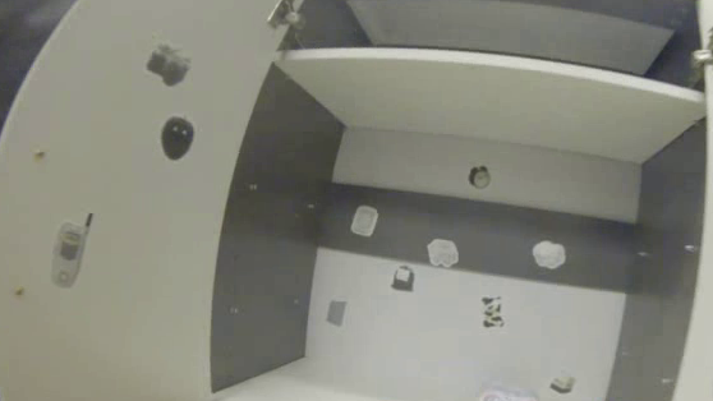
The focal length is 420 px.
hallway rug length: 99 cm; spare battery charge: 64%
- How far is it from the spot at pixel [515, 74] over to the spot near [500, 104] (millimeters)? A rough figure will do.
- About 89 mm
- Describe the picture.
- An open, pale cabinet with grey inner sides has small pictures or stickers of objects on its door and inside surfaces.
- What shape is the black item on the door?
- It is a rounded oval, a bit like an egg.
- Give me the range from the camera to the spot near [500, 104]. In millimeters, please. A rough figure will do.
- About 477 mm
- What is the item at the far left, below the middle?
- It looks like an old mobile phone with a stubby antenna.
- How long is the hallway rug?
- 99 cm
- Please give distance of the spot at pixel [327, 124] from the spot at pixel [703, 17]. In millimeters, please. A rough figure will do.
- About 543 mm
